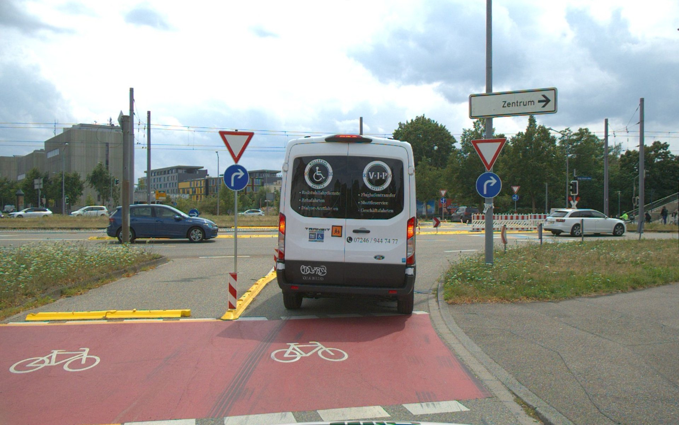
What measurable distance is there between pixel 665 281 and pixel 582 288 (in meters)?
2.72

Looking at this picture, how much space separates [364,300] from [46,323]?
4568 mm

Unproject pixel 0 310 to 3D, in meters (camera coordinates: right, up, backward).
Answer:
(-4.80, -1.34, -7.95)

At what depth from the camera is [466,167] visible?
73993 mm

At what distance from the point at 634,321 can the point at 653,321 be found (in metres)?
0.25

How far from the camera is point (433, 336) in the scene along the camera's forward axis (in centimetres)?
710

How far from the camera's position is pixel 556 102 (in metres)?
13.0

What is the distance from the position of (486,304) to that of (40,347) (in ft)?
21.5

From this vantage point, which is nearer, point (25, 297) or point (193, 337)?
point (193, 337)

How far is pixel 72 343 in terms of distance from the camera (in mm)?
6437

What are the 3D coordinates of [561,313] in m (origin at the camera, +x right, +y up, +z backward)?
(3.26, -1.50, -8.60)

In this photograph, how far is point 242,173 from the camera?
13502 millimetres

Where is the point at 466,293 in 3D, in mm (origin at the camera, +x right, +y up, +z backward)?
(2145, -1420, -10102)

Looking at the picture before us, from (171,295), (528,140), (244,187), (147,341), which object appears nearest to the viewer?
(147,341)

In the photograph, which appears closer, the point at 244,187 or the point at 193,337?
the point at 193,337

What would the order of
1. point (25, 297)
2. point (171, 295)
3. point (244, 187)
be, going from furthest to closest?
point (244, 187), point (171, 295), point (25, 297)

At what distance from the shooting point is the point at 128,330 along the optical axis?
7073mm

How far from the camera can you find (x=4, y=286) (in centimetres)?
838

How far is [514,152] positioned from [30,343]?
67.8m

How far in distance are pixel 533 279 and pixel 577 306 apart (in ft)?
4.37

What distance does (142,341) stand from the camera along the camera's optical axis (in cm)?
643

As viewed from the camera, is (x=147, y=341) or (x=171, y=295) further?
(x=171, y=295)

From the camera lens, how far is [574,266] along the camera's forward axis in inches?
555
